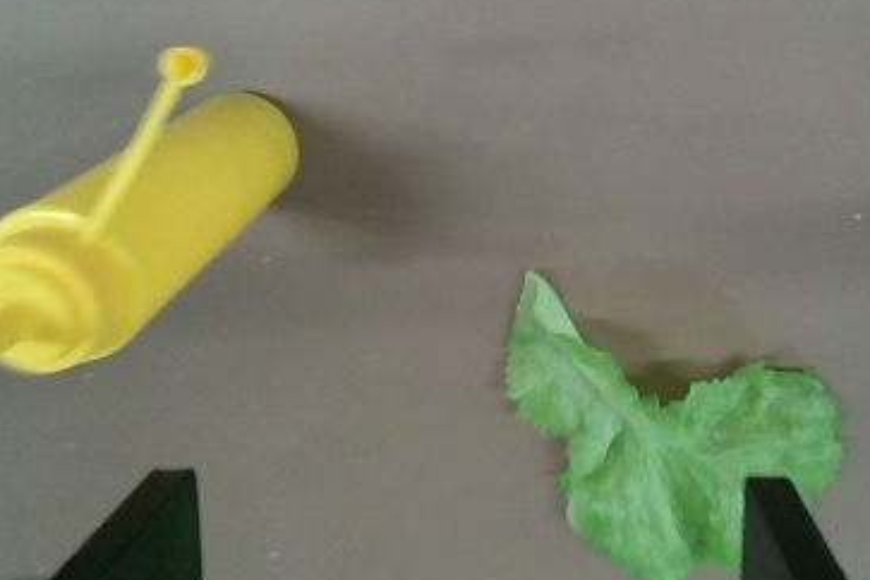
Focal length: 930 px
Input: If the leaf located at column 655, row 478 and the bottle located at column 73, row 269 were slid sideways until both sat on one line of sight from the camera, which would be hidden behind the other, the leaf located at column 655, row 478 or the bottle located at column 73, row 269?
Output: the leaf
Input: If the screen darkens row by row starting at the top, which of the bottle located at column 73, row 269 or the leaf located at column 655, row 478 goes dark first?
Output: the bottle
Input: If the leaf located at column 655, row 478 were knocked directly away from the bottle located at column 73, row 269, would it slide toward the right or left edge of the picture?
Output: right
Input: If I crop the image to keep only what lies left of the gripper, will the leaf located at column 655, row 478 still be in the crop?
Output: no
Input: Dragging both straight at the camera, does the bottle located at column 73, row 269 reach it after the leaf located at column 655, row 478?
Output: no
